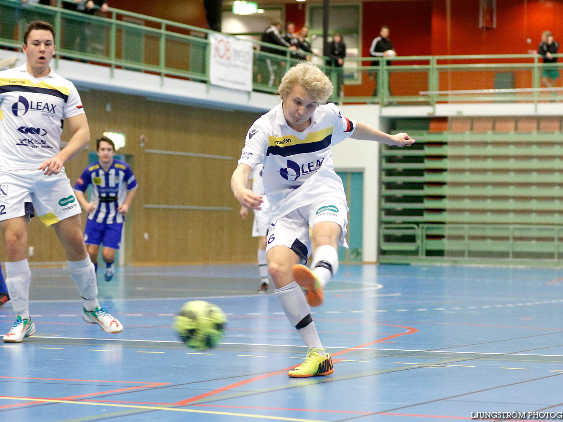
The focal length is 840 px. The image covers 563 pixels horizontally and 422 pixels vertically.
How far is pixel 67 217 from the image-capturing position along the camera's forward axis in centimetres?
656

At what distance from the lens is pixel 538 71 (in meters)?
23.8

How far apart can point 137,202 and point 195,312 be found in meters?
16.9

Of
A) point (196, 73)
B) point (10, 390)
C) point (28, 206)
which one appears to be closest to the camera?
point (10, 390)

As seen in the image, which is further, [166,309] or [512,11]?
[512,11]

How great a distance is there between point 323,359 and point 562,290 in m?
10.0

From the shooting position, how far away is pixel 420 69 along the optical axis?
2481 centimetres

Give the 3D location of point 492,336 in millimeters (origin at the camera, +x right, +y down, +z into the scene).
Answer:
(1783, 1057, 7102)

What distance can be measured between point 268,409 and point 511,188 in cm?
2263

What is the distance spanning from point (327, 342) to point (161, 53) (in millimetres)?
15009

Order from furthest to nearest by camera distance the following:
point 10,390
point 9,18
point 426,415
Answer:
point 9,18, point 10,390, point 426,415

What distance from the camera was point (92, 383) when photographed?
179 inches

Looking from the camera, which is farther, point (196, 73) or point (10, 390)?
point (196, 73)

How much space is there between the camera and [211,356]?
5.71 metres

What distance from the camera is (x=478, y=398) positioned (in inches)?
161

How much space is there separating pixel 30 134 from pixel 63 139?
43.9 ft

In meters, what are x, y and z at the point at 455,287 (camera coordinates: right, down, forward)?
(2.99, 1.31, 14.41)

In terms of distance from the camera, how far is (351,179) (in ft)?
86.4

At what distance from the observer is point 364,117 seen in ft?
83.3

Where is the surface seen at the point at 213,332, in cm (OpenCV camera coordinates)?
(-42, 76, 525)

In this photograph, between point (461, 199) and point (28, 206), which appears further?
point (461, 199)

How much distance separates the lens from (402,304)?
10.6 m

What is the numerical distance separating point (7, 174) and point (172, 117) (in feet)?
53.4
